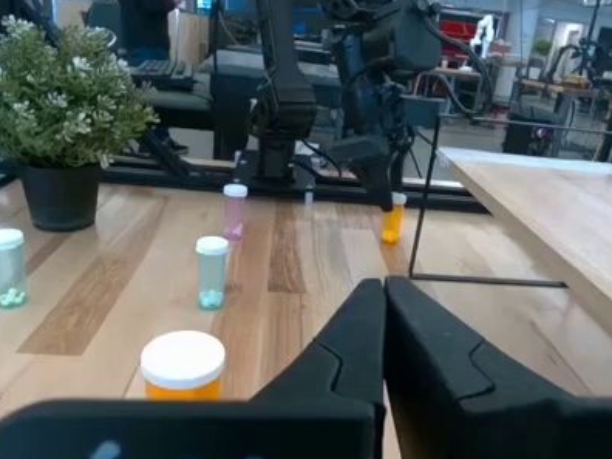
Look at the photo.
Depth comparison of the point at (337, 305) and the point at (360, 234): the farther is the point at (360, 234).
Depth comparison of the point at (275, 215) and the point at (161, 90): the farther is the point at (161, 90).
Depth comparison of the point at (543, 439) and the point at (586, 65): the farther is the point at (586, 65).
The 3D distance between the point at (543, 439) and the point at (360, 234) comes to 62 centimeters.
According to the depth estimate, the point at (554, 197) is 37 centimeters from the camera.
